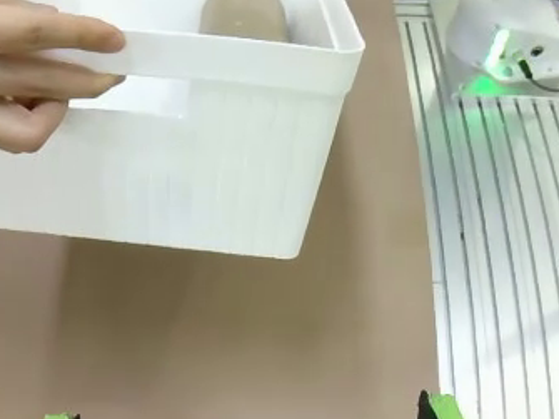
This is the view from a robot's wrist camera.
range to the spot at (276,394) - 516 mm
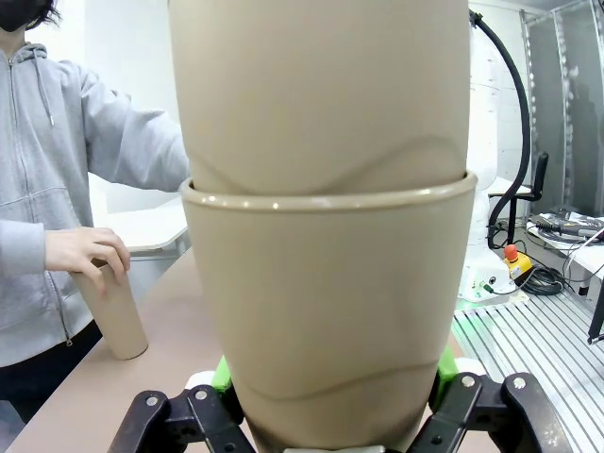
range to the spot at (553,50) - 2700 mm
